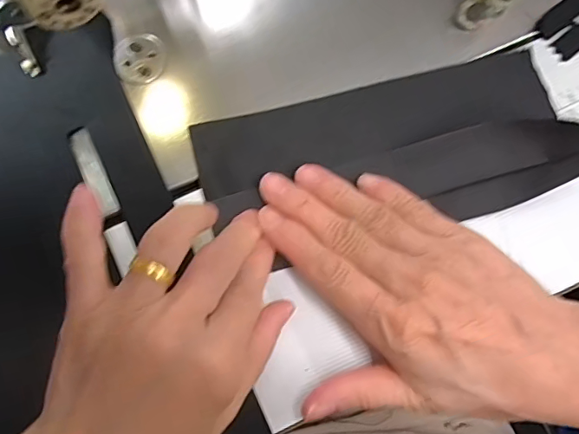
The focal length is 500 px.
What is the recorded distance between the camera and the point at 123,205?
235mm

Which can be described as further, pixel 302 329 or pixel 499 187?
pixel 499 187

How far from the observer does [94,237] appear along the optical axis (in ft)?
0.563

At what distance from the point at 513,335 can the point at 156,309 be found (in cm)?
14.4

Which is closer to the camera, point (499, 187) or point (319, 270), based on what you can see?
point (319, 270)

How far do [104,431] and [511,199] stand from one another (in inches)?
8.56

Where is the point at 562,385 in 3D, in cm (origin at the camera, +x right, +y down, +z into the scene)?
(10.8, 6.7, 20.6)

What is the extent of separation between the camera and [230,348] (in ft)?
0.581

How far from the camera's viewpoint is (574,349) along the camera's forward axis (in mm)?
208

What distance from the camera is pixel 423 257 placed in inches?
8.70

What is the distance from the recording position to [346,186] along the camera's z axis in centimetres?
24.0

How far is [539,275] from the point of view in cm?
27.4

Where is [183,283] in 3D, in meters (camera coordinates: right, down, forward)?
(-0.040, 0.025, 0.184)

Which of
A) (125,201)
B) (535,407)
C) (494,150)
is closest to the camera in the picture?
(535,407)

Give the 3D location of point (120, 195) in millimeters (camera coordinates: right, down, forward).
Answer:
(-83, -11, 236)

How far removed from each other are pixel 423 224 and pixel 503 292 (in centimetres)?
4.3

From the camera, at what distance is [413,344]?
206 millimetres

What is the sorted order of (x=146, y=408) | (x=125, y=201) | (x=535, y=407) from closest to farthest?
(x=146, y=408) → (x=535, y=407) → (x=125, y=201)

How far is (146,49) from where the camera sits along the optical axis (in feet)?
0.830

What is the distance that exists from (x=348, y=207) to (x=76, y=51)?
0.519ft

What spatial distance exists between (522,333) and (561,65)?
150 millimetres

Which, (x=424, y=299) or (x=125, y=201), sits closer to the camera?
(x=424, y=299)

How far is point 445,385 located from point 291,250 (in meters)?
0.085
